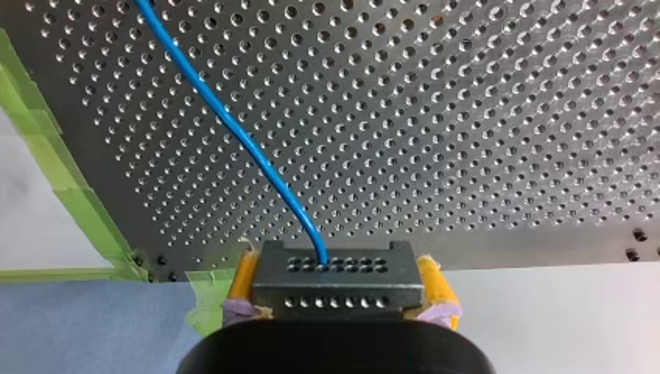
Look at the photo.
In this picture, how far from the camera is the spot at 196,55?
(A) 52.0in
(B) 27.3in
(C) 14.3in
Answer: (C) 14.3in
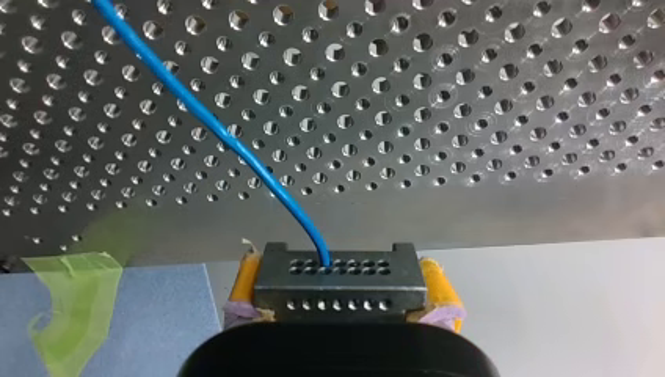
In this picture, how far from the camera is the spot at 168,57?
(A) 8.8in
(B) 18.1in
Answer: (A) 8.8in
